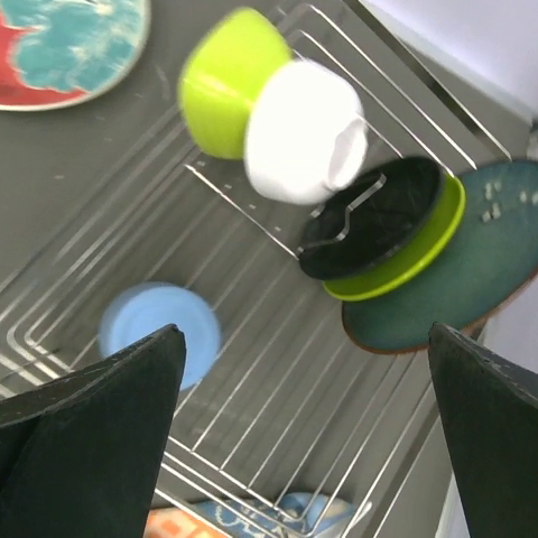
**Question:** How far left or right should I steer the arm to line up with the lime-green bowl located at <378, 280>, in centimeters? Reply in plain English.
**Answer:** Taken left-right from the claw, the lime-green bowl located at <378, 280> is located 5.2 centimeters right.

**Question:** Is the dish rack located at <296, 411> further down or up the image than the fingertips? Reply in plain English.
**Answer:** The dish rack located at <296, 411> is further down in the image.

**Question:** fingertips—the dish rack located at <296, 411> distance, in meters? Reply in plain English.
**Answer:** Measured from the fingertips, the dish rack located at <296, 411> is 0.299 meters away.

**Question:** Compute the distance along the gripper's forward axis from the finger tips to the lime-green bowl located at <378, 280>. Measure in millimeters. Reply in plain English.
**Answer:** The remaining forward travel before the fingers are even with the lime-green bowl located at <378, 280> is 134 millimeters.

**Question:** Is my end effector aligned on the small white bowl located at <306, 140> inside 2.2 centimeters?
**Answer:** No

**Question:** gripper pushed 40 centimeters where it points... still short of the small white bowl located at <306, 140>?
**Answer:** No

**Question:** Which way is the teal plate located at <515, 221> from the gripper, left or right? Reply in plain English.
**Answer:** The side of the gripper that the teal plate located at <515, 221> is on is the right.

